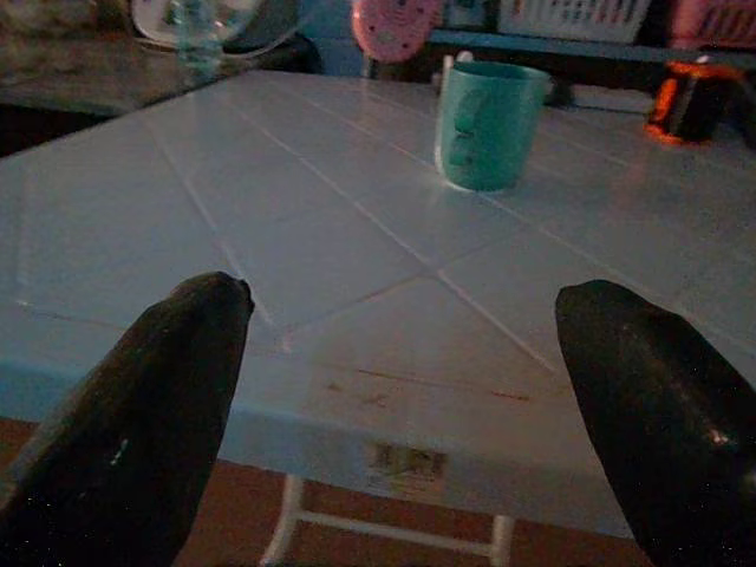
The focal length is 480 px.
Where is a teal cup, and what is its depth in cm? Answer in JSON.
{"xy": [491, 100], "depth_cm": 34.1}
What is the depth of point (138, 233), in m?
0.308
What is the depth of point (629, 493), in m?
0.076
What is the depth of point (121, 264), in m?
0.275
